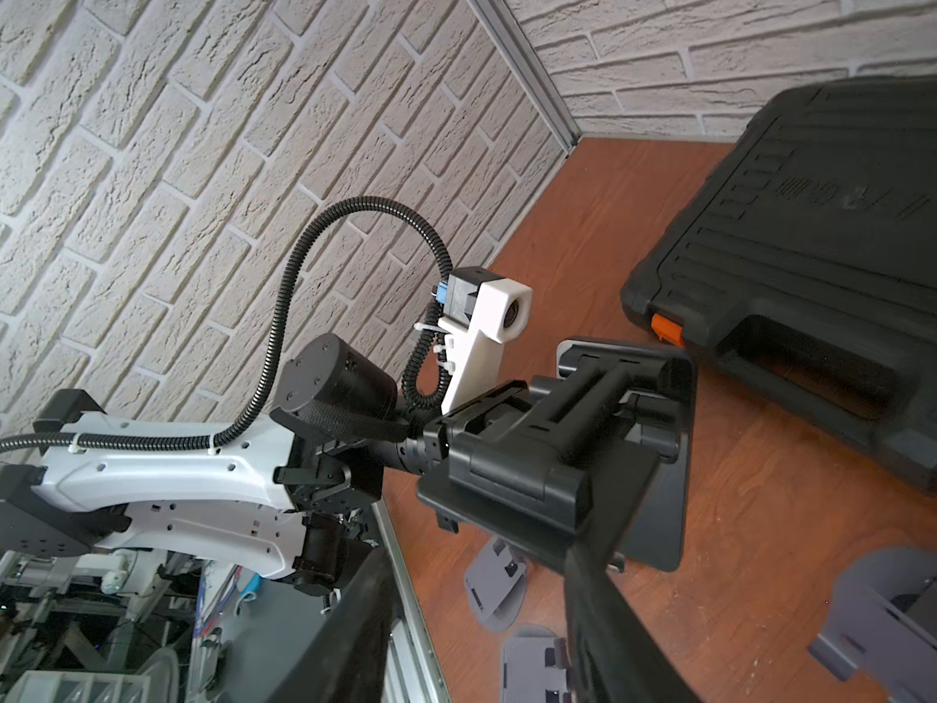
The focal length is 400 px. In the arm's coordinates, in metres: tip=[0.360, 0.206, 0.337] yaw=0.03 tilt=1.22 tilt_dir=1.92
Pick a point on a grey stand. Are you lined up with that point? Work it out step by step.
Grey stand: pixel (912, 631)
Where the gripper would land, going straight down: (768, 632)
Error right in the image ~ 0.078 m
Error up in the image ~ -0.003 m
Image right, in the arm's axes = (cos(yaw), sin(yaw)) = (cos(0.03), sin(0.03)) = (1.000, 0.030)
Image up, in the arm's axes = (-sin(yaw), cos(yaw)) = (-0.030, 1.000)
Move = error right * image right + error up * image up = 0.078 * (1.000, 0.030) + (-0.003) * (-0.030, 1.000) = (0.078, -0.001) m
Target = tip + move = (0.360, 0.206) + (0.078, -0.001) = (0.438, 0.205) m
Distance to move = sqrt(0.078**2 + (-0.001)**2) = 0.078 m
Lined up (within 0.02 m)? 0.078 >= 0.02, so no
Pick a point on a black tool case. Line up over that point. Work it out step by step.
Black tool case: pixel (854, 267)
Where the gripper would land, going straight down: (768, 632)
Error right in the image ~ 0.144 m
Error up in the image ~ 0.202 m
Image right, in the arm's axes = (cos(yaw), sin(yaw)) = (cos(0.03), sin(0.03)) = (1.000, 0.030)
Image up, in the arm's axes = (-sin(yaw), cos(yaw)) = (-0.030, 1.000)
Move = error right * image right + error up * image up = 0.144 * (1.000, 0.030) + 0.202 * (-0.030, 1.000) = (0.138, 0.206) m
Target = tip + move = (0.360, 0.206) + (0.138, 0.206) = (0.498, 0.412) m
Distance to move = sqrt(0.138**2 + 0.206**2) = 0.248 m
Already lined up (within 0.02 m)? 0.248 >= 0.02, so no
